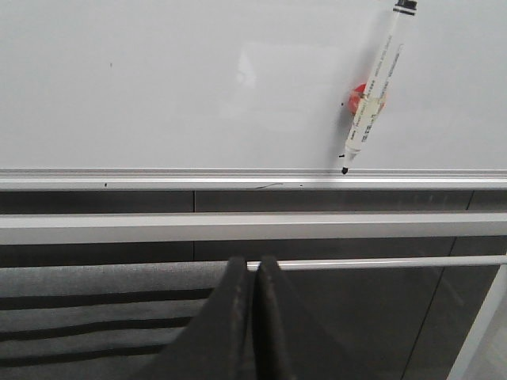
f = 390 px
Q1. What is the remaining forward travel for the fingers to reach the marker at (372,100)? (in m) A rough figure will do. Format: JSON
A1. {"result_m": 0.20}

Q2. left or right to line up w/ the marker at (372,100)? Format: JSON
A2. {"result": "right"}

